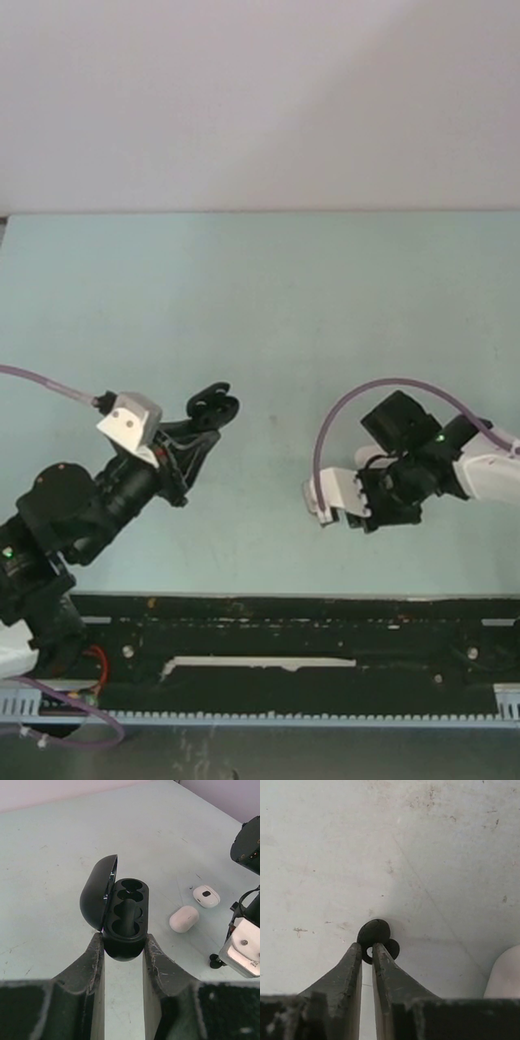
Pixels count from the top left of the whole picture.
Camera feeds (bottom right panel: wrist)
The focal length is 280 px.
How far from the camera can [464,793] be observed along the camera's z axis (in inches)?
5.50

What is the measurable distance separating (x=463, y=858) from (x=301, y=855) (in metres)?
0.085

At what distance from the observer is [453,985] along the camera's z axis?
0.180 m

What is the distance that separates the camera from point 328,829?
13.7 centimetres

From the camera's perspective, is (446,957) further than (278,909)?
Yes

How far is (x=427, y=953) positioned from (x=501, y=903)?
0.169 ft

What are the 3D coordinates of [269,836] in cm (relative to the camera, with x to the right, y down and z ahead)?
(-6.1, -3.7, 13.4)

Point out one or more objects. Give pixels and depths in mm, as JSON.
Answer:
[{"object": "small black earbud", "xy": [375, 935], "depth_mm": 152}]

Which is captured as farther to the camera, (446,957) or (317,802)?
(446,957)

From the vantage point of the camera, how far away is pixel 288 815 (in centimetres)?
13.2

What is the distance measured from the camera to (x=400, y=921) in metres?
0.159

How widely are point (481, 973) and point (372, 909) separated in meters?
0.084

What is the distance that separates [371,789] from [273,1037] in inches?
4.79

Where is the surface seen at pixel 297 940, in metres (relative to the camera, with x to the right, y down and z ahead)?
(-0.054, 0.018, 0.155)

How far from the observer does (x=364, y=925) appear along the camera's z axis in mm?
156

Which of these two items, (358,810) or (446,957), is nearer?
(358,810)

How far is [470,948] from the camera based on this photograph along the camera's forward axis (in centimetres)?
17.2

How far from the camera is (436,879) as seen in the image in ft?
0.504
